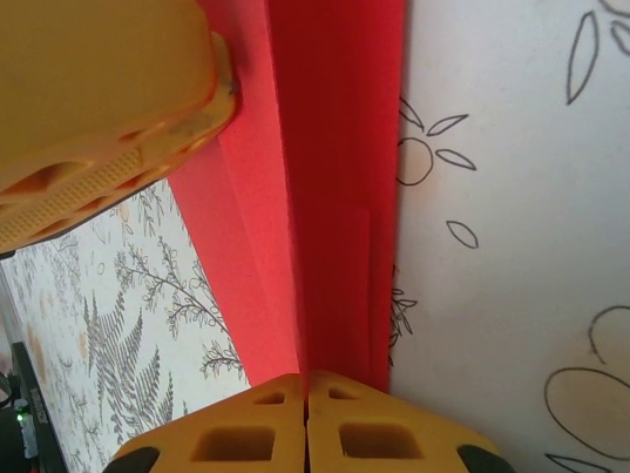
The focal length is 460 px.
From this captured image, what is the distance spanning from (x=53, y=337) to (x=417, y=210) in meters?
0.338

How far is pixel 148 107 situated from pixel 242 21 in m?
0.035

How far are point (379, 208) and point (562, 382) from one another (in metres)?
0.037

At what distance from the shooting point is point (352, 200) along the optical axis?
0.265 feet

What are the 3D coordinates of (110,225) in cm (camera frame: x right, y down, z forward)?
(-8.9, -0.5, 19.9)

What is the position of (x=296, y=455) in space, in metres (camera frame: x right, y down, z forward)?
(-0.003, 0.030, 0.063)

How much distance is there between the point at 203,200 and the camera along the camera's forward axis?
126 mm

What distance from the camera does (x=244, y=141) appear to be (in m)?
0.097

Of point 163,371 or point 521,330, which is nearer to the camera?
point 521,330

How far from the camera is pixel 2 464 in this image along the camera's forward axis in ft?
1.232

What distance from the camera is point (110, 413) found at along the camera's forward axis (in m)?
0.234

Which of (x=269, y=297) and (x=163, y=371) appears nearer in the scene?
(x=269, y=297)

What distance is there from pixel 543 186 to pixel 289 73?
45 mm

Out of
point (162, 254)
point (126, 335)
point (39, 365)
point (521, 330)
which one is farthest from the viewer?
point (39, 365)

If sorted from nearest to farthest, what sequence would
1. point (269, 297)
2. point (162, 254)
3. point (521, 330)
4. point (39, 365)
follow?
1. point (521, 330)
2. point (269, 297)
3. point (162, 254)
4. point (39, 365)

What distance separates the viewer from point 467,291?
0.233ft

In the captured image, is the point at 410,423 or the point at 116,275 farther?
the point at 116,275

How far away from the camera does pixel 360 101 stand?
77 mm

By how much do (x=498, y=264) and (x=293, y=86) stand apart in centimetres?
4.5

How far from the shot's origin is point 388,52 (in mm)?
74

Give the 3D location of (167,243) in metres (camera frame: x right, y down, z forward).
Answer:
(-0.050, 0.002, 0.155)

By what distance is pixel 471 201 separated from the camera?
69mm

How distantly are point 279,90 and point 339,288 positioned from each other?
3.7 cm
